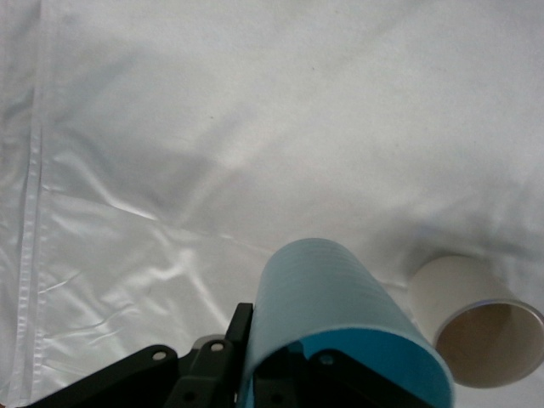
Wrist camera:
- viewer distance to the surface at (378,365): 16.8 centimetres.
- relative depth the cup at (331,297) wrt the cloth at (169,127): -18.8 centimetres.
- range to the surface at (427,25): 27.1 centimetres.
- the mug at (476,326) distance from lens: 32.8 centimetres.
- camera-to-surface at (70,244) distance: 36.6 centimetres.
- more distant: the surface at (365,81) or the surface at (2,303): The surface at (2,303).
